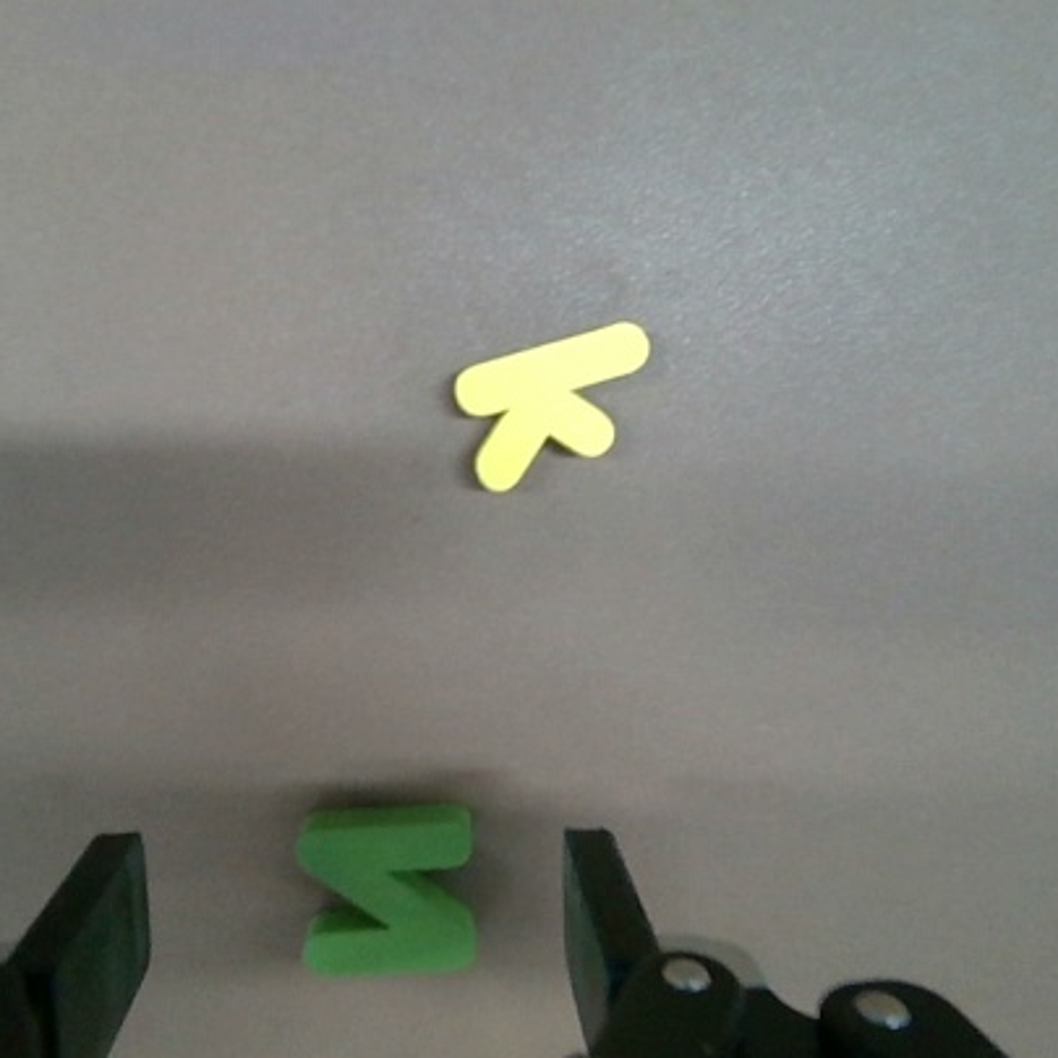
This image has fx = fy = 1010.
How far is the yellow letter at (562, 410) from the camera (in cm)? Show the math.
Actual size ≈ 1.9 cm
Opposite edges: (544, 346), (574, 452)
Size in pixels = sqrt((574 - 544)^2 + (452 - 346)^2) = 110 px
Distance from the camera = focal length * actual size / size in pixels = 1010 * 1.9 / 110 = 17.4 cm
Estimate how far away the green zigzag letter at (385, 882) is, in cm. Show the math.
Actual size ≈ 3.1 cm
Opposite edges: (384, 803), (388, 972)
Size in pixels = sqrt((388 - 384)^2 + (972 - 803)^2) = 169 px
Distance from the camera = focal length * actual size / size in pixels = 1010 * 3.1 / 169 = 18.5 cm
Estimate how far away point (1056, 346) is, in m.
0.18
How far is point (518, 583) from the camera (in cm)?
18.4
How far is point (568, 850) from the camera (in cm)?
14.6
